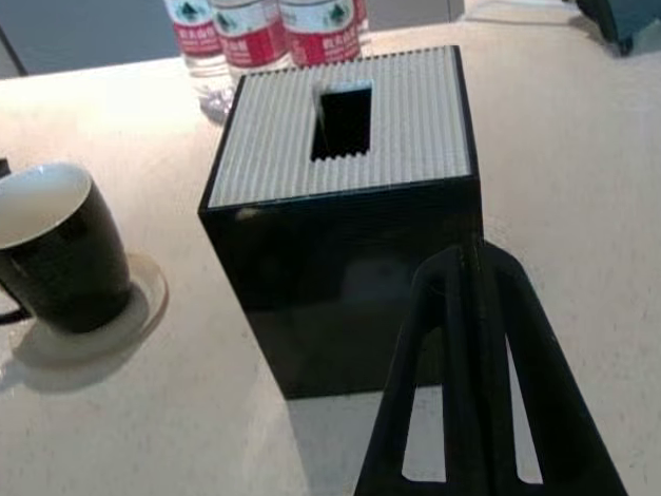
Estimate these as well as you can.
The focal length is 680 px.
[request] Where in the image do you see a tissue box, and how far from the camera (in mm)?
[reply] (x=343, y=207), 302mm
